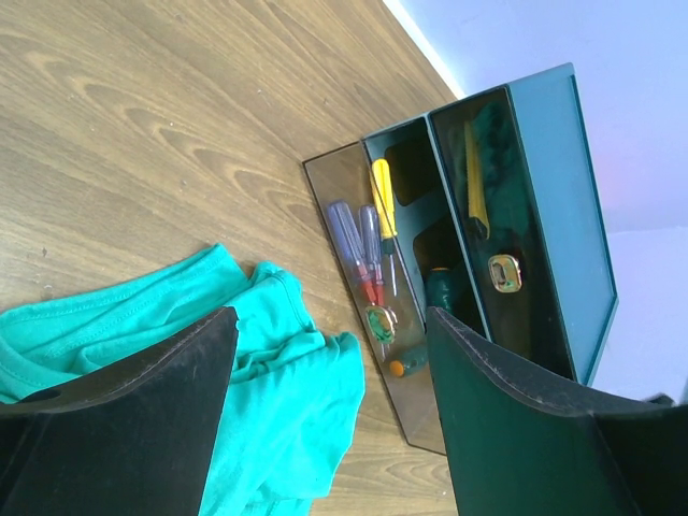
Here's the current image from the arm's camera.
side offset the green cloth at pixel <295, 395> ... 0.029 m to the left
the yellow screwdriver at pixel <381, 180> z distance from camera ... 0.446 m
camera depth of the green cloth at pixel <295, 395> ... 0.288 m
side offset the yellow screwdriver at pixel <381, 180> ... 0.043 m to the right
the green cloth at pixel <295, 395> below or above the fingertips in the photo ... below
